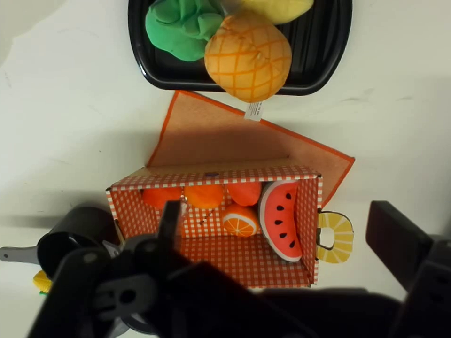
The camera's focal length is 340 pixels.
If the robot picked up the tray seen at (317, 33), it would carry it to the orange seen at (238, 216) by moving it to the left in the frame.
The move from the tray seen at (317, 33) to the watermelon slice seen at (277, 201) in camera left/right, up/down and forward/back is 39 mm left, 210 mm down and 45 mm forward.
Looking at the image, the orange seen at (238, 216) is positioned relative to the tray seen at (317, 33) in this vertical direction: down.
